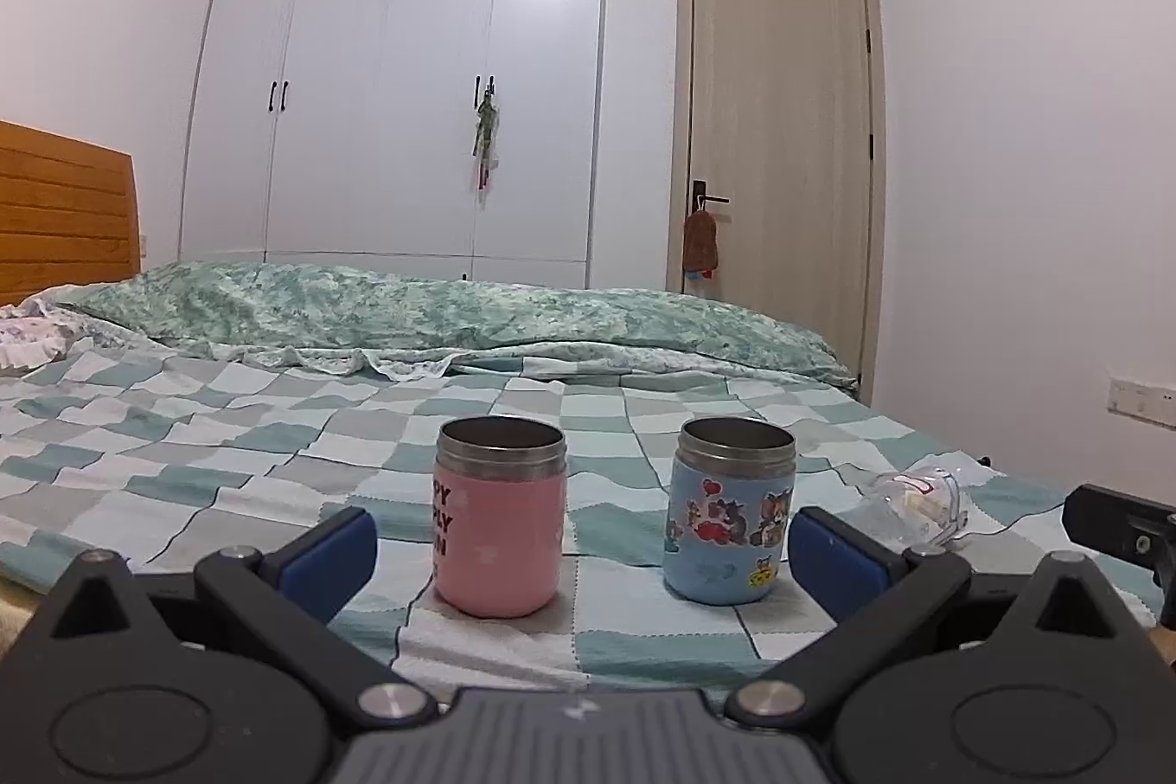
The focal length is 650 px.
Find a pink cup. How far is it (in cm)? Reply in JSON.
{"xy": [499, 517], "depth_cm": 35.8}
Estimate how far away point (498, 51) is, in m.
2.307
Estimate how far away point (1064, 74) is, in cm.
135.9
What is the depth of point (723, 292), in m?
2.468
